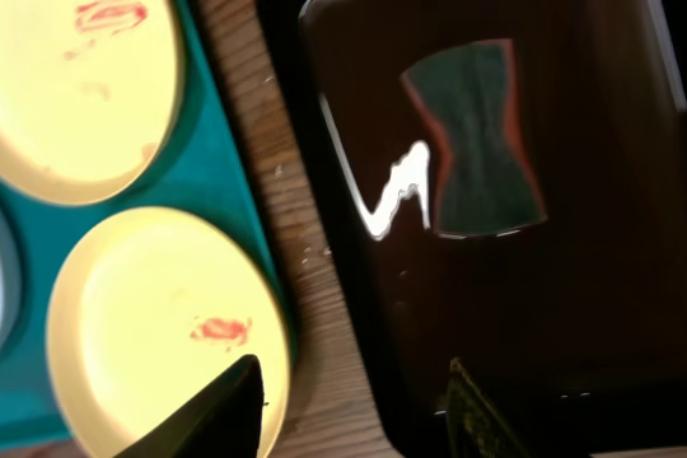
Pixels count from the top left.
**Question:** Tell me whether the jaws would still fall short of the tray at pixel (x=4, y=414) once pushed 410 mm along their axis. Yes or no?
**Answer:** No.

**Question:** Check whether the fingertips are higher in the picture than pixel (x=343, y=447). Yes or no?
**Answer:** Yes.

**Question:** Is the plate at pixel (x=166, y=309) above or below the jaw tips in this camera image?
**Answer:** Above.

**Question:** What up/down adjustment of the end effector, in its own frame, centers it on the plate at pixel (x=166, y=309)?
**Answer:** Down: 95 mm.

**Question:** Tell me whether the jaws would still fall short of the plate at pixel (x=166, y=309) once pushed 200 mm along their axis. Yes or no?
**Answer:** No.

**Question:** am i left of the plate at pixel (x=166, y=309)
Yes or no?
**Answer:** No.

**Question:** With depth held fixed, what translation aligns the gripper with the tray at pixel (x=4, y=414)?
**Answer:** Left: 298 mm, then down: 218 mm.

